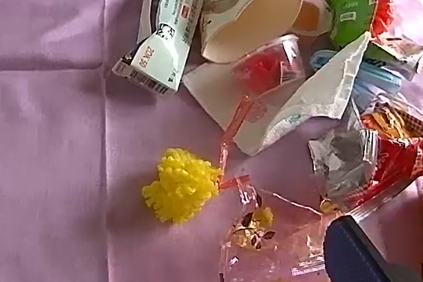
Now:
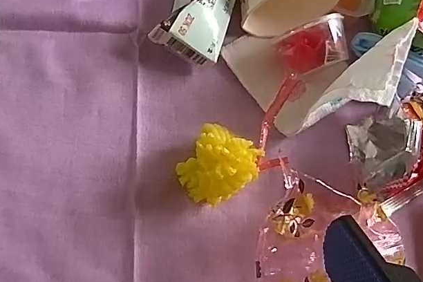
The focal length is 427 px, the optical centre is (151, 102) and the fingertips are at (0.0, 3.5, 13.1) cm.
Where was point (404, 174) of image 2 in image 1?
[364, 183]
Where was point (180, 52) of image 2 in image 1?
[143, 83]
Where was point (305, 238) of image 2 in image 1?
[266, 250]
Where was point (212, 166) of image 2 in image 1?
[173, 187]
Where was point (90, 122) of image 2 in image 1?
[62, 153]
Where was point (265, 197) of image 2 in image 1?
[229, 213]
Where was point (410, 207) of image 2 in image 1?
[379, 213]
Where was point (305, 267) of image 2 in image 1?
[267, 276]
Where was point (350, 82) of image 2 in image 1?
[301, 99]
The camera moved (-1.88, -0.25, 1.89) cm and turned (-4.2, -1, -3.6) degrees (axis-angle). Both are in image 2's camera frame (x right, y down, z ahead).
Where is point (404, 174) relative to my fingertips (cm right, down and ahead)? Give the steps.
In image 1: (364, 183)
Lens distortion: too large to triangulate
Depth ≈ 21.8 cm
Right of the camera ≈ 15.0 cm
Down from the camera ≈ 4.3 cm
From the fingertips = (right, down, depth) - fingertips = (15.0, 4.3, 21.8) - (0.0, 3.5, 13.1) = (15.0, 0.8, 8.7) cm
Between the fingers? no
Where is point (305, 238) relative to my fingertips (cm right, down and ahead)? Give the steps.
In image 1: (266, 250)
Lens distortion: too large to triangulate
Depth ≈ 20.3 cm
Right of the camera ≈ 8.0 cm
Down from the camera ≈ 7.1 cm
From the fingertips = (right, down, depth) - fingertips = (8.0, 7.1, 20.3) - (0.0, 3.5, 13.1) = (8.0, 3.6, 7.2) cm
Between the fingers? no
